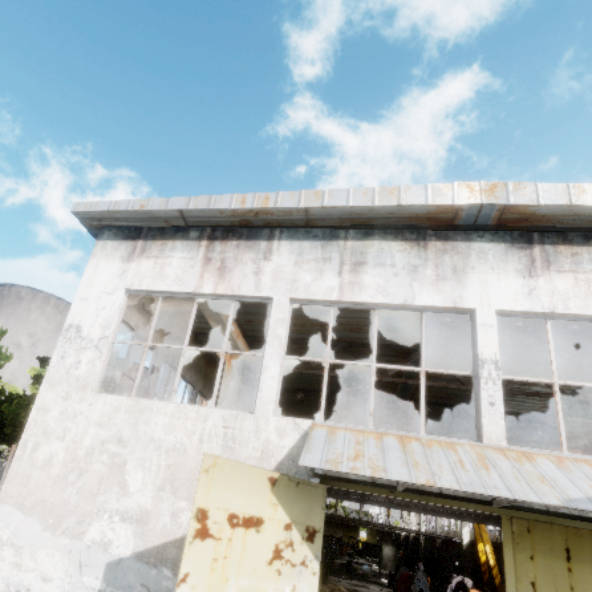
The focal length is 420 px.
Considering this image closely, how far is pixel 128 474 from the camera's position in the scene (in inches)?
311

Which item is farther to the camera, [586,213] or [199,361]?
[199,361]

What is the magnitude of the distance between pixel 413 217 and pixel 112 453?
26.8ft

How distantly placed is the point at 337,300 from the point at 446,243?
2672mm

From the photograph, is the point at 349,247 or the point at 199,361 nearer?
the point at 349,247

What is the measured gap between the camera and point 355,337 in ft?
52.8

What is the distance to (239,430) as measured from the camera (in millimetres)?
8133

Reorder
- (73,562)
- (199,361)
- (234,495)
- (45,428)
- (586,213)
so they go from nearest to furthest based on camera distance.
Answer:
(234,495)
(73,562)
(45,428)
(586,213)
(199,361)

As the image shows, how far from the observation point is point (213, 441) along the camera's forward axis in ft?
26.5

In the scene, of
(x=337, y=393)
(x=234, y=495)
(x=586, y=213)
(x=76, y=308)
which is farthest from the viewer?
(x=337, y=393)

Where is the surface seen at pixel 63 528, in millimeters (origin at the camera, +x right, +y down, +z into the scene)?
(-4485, 4487, 7497)

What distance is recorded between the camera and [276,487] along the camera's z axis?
6588 mm

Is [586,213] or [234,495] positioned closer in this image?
[234,495]

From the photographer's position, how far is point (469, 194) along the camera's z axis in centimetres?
950

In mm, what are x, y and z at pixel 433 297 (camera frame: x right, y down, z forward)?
(2757, 65, 9121)

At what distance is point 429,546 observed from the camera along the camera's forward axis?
197ft

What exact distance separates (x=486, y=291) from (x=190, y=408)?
6.45m

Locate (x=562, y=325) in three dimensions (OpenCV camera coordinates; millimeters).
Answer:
(7664, 918, 13398)

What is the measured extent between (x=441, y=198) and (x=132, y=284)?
23.9ft

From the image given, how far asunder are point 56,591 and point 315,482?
511 cm

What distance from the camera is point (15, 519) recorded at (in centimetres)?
764

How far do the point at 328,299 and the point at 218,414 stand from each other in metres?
3.38

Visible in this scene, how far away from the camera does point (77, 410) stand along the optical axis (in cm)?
863
